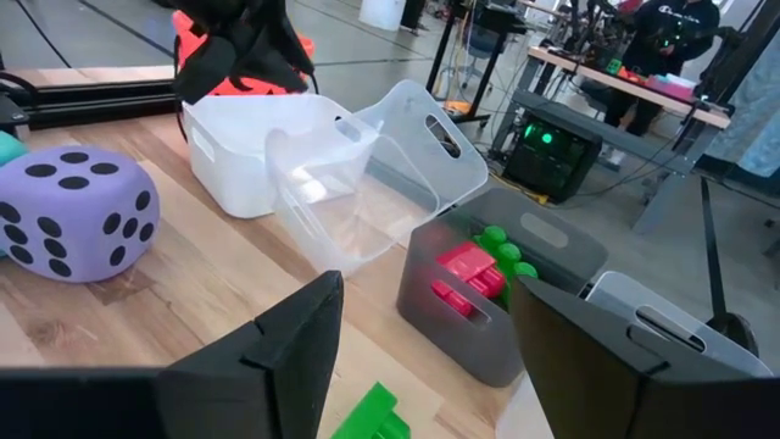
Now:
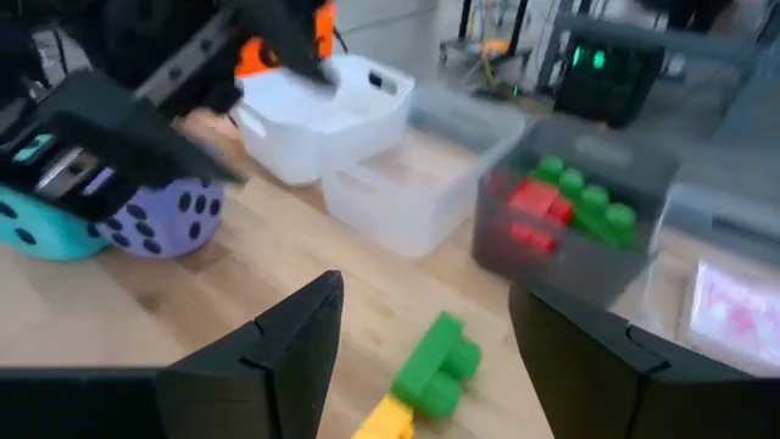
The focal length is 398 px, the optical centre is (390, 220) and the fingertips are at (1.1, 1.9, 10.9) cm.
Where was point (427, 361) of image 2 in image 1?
[358, 435]
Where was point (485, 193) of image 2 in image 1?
[420, 247]
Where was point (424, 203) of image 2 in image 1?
[366, 256]
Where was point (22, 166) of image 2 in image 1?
out of view
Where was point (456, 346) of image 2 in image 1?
[387, 424]
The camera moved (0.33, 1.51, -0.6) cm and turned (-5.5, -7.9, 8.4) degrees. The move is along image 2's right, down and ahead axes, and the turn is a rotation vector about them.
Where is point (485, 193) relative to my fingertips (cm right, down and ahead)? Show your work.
Same point in image 1: (420, 247)
Lens distortion: small
With the camera's turn undone = (420, 247) rotated by (5.5, 7.9, -8.4) degrees = (477, 200)
Shift in x = 477 - 485 = -8 px, too small to triangulate
Depth ≈ 31.5 cm
Right of the camera = (x - centre x) * depth / focal length = (485 - 390) * 31.5 / 398 = 7.5 cm
Down from the camera = (y - centre y) * depth / focal length = (193 - 220) * 31.5 / 398 = -2.1 cm
From the fingertips = (right, down, depth) - fingertips = (7.5, -2.1, 31.5) - (1.1, 1.9, 10.9) = (6.4, -4.0, 20.6) cm
Between the fingers? no
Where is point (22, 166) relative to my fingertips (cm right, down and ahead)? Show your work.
Same point in image 1: out of view, so can't triangulate
Depth ≈ 16.2 cm
Right of the camera = (x - centre x) * depth / focal length = (22 - 390) * 16.2 / 398 = -15.0 cm
Down from the camera = (y - centre y) * depth / focal length = (166 - 220) * 16.2 / 398 = -2.2 cm
From the fingertips = (right, down, depth) - fingertips = (-15.0, -2.2, 16.2) - (1.1, 1.9, 10.9) = (-16.1, -4.1, 5.3) cm
Between the fingers? no
